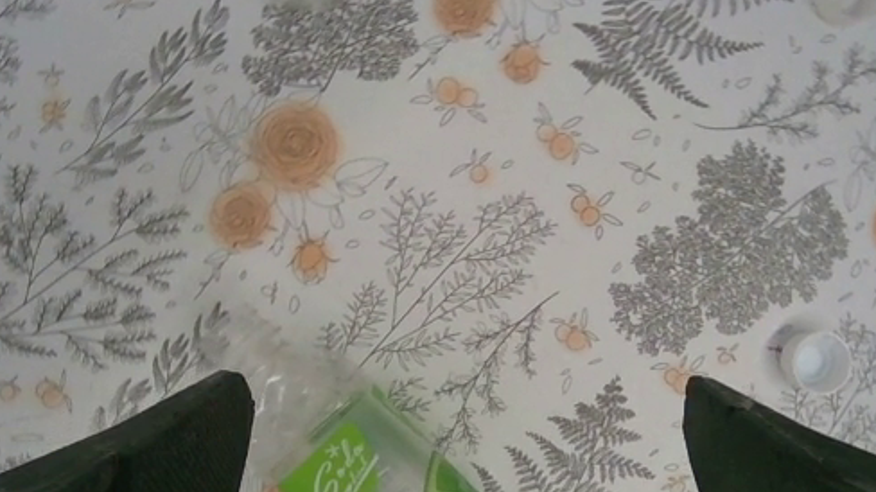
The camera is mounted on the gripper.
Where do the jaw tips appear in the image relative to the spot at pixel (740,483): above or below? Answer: above
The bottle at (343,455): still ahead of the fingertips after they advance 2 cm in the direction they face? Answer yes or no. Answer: yes
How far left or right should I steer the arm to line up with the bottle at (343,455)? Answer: left: 4.7 cm
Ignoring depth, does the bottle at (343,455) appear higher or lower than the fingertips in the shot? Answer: lower
